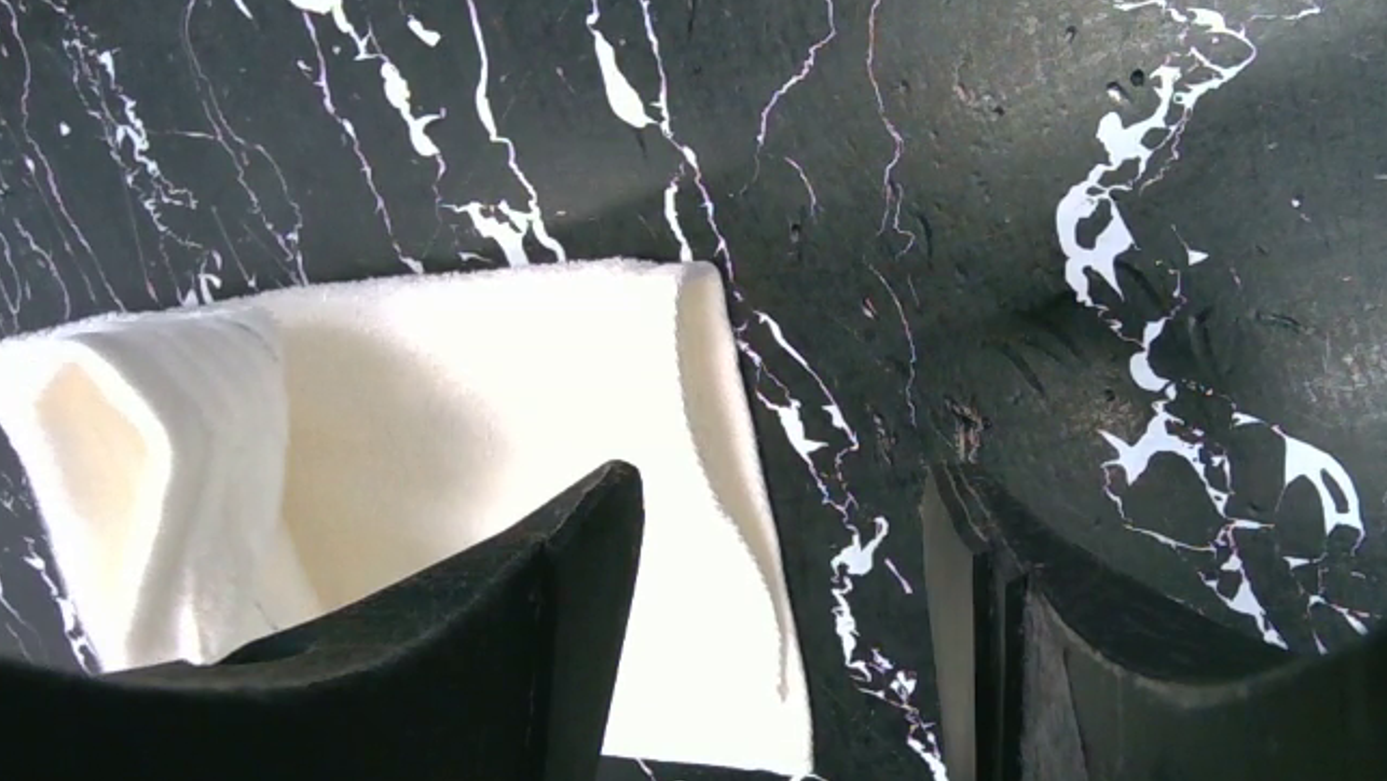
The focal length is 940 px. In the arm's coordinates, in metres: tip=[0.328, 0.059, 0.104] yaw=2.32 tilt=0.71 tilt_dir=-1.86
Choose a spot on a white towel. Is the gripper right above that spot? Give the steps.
White towel: at (210, 533)
Where the gripper would land: (938, 347)
Gap right in the picture: about -0.119 m
Gap up in the picture: about -0.026 m
Picture right, in the arm's axes = (cos(yaw), sin(yaw)) = (cos(2.32), sin(2.32)) = (-0.681, 0.732)
Picture up, in the arm's axes = (-sin(yaw), cos(yaw)) = (-0.732, -0.681)
Move = gap right * picture right + gap up * picture up = -0.119 * (-0.681, 0.732) + (-0.026) * (-0.732, -0.681) = (0.100, -0.069) m
Target = tip + move = (0.328, 0.059) + (0.100, -0.069) = (0.428, -0.010) m
Length of the move = sqrt(0.100^2 + (-0.069)^2) = 0.121 m
Lined up (within 0.02 m)? 0.121 >= 0.02, so no
